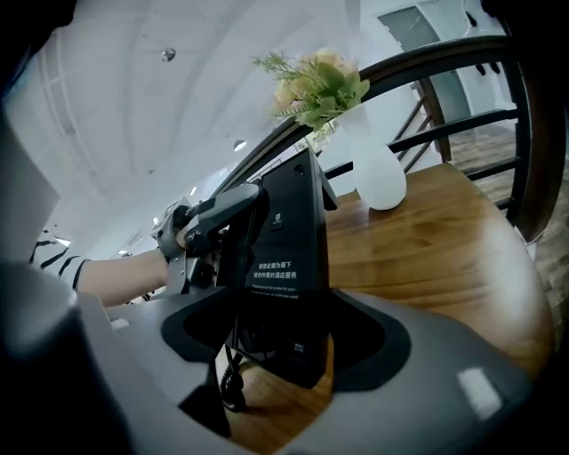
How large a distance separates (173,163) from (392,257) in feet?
22.42

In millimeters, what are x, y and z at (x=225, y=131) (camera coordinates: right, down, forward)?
(-2760, -4490, 5306)

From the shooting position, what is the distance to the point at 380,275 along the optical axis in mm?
227

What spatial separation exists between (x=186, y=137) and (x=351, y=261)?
6569mm

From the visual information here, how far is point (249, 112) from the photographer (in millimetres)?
5249

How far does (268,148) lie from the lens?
55.9 cm

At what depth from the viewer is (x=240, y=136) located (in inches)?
243.81

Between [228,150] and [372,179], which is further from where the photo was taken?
[228,150]

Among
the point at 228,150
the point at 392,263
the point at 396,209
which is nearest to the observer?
the point at 392,263

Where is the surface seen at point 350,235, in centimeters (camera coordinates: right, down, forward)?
(19.0, 2.6, 35.8)

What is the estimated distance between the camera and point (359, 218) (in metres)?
0.38

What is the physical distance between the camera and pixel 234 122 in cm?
521.5

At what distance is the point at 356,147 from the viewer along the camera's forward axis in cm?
25.2

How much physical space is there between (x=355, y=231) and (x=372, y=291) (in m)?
0.18

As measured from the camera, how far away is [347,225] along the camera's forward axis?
397mm

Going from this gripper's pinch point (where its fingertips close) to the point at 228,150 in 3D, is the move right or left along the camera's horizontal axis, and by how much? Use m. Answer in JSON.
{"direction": "left", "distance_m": 2.947}

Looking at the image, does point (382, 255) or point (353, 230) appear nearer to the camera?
point (382, 255)

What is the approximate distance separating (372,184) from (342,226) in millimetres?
161

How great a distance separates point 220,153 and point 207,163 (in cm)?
82.0

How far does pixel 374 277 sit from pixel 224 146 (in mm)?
7741

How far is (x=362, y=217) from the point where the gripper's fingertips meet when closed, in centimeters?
37.7

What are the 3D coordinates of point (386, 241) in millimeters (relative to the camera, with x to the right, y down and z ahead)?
(241, 36, 270)

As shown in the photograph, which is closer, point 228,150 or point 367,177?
point 367,177

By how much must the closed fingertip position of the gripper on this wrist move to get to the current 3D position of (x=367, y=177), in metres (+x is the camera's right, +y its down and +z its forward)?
(0.207, -0.169, 0.175)

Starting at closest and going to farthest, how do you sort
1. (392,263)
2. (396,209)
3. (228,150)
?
1. (392,263)
2. (396,209)
3. (228,150)

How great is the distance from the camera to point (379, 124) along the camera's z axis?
4.287 ft
